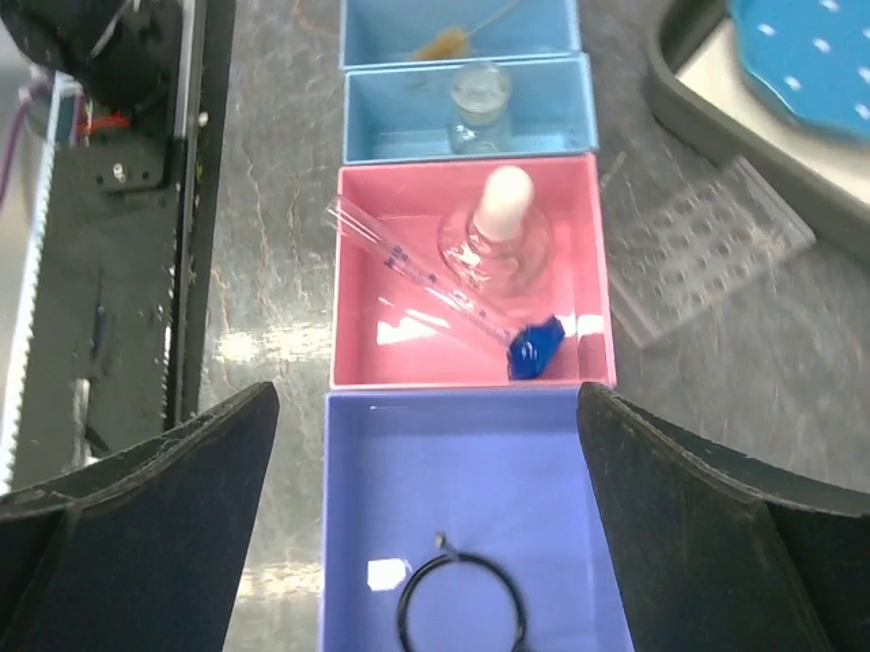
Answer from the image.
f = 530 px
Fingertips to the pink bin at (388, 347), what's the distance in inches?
From the end effector fingertips to the pink bin at (388, 347) it is 9.6in.
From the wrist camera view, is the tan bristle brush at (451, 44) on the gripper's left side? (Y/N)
N
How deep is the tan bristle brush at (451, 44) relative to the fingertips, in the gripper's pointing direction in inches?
Ignoring sideways offset, the tan bristle brush at (451, 44) is ahead of the fingertips along the approach axis by 13.8in.
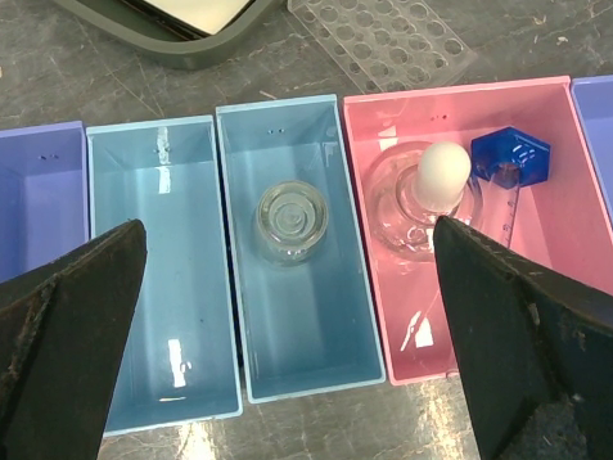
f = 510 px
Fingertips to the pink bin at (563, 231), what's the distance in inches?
From the end effector fingertips to the pink bin at (563, 231) it is 10.6in.
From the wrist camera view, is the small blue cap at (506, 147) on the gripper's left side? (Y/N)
N
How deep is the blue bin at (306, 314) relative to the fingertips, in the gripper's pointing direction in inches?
Ignoring sideways offset, the blue bin at (306, 314) is ahead of the fingertips along the approach axis by 2.4in.
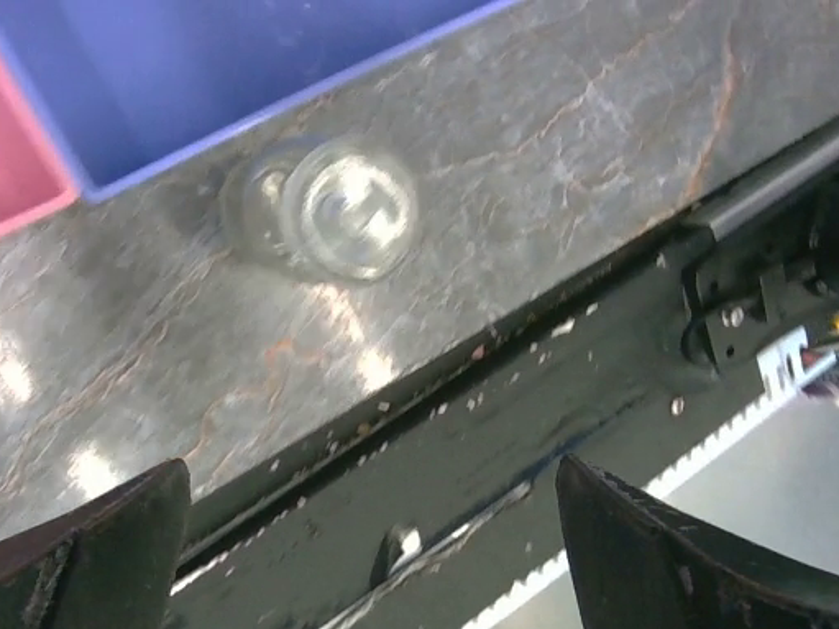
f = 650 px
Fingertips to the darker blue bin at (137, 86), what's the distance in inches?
From the end effector fingertips to the darker blue bin at (137, 86) it is 6.3in.
